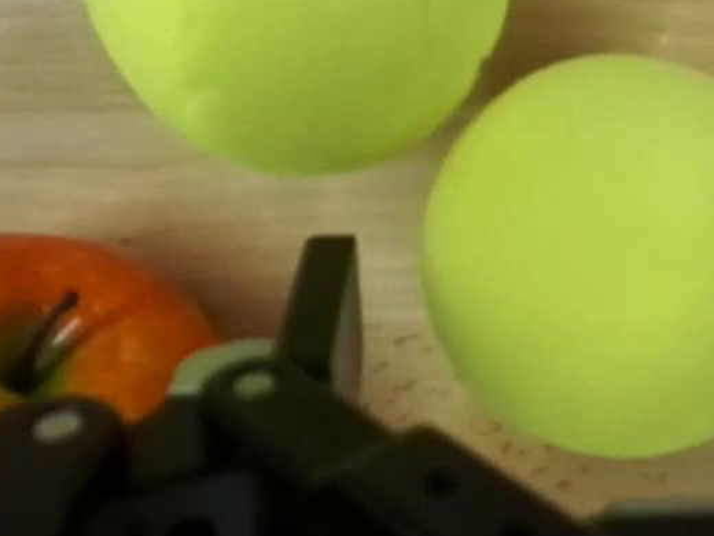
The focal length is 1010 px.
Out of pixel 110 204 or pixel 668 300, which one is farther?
pixel 110 204

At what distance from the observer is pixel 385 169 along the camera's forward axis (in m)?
0.185

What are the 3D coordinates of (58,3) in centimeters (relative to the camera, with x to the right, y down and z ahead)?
(-5.6, -5.0, 20.0)

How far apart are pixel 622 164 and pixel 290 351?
0.161 ft

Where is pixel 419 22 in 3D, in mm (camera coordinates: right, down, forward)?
(8, -31, 127)

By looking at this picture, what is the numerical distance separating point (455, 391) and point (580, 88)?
0.077m

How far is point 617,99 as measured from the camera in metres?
0.132

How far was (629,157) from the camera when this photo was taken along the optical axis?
12.9 cm

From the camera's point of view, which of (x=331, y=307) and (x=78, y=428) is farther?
(x=331, y=307)

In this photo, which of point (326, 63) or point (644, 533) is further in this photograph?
point (326, 63)

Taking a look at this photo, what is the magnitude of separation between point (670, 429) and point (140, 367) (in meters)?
0.085

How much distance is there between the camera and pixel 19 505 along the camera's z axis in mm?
96

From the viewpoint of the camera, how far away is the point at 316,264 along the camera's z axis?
14.3 cm

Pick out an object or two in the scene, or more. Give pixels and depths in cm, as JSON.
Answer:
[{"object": "yellow ball", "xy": [622, 256], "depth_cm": 12.7}]

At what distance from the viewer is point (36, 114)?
0.208 metres

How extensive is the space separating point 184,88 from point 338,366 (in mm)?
42

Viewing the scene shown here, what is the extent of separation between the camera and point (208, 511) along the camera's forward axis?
10.8cm

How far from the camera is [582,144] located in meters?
0.131
